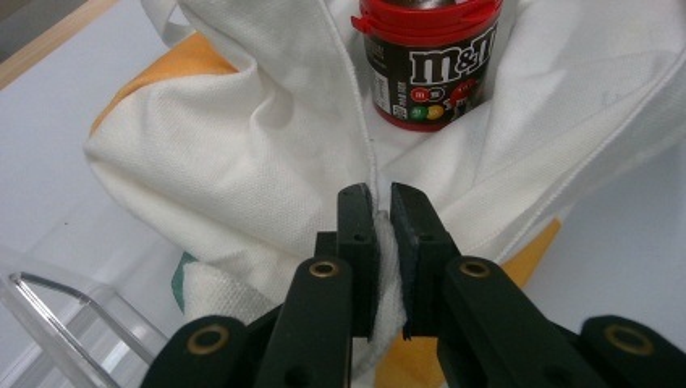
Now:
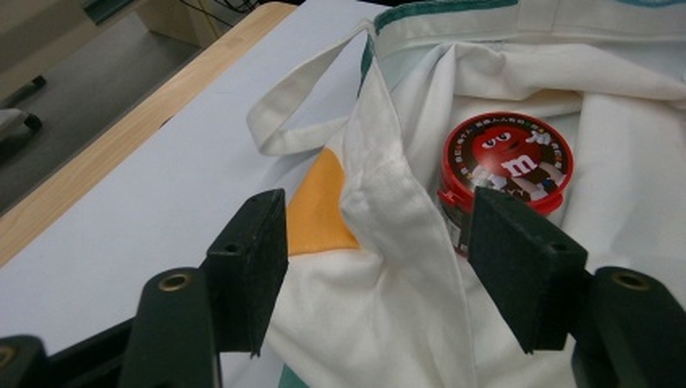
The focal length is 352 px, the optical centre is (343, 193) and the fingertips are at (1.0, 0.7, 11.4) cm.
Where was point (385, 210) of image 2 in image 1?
out of view
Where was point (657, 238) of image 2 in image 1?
[607, 40]
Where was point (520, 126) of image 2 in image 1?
out of view
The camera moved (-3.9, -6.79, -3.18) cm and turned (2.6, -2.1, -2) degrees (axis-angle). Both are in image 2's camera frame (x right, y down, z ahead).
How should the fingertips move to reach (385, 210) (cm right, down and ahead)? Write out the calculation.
Same point in image 1: out of view, so can't triangulate
Depth ≈ 13.8 cm
Right of the camera = (x - centre x) × depth / focal length = (385 - 343) × 13.8 / 352 = 1.6 cm
Down from the camera = (y - centre y) × depth / focal length = (210 - 193) × 13.8 / 352 = 0.7 cm
From the fingertips = (right, down, depth) - fingertips = (1.6, 0.7, 13.8) - (1.0, 0.7, 11.4) = (0.6, 0.0, 2.4) cm
If I closed now, would that point be between the fingertips? no
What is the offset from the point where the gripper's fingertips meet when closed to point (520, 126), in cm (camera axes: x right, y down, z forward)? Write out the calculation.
Same point in image 1: out of view, so can't triangulate
Depth ≈ 19.0 cm
Right of the camera = (x - centre x) × depth / focal length = (520 - 343) × 19.0 / 352 = 9.6 cm
Down from the camera = (y - centre y) × depth / focal length = (126 - 193) × 19.0 / 352 = -3.6 cm
From the fingertips = (right, down, depth) - fingertips = (9.6, -3.6, 19.0) - (1.0, 0.7, 11.4) = (8.6, -4.3, 7.6) cm
If I closed now, would that point be between the fingertips? no
